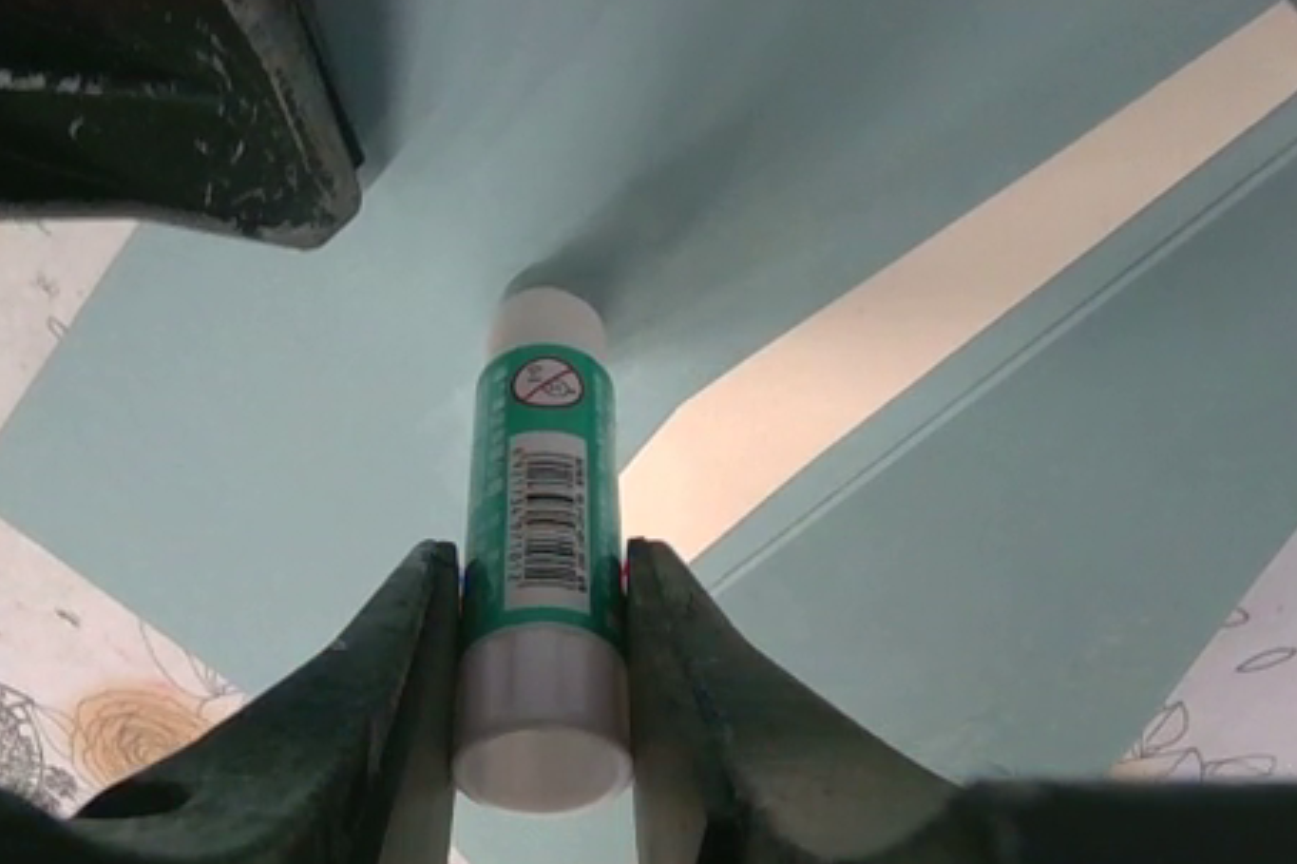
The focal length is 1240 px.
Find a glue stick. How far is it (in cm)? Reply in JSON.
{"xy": [543, 691], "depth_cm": 12.7}
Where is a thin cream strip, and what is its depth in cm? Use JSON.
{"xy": [845, 363], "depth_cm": 18.2}
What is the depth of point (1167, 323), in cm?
17.0
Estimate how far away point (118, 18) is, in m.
0.126
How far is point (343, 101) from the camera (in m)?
0.165
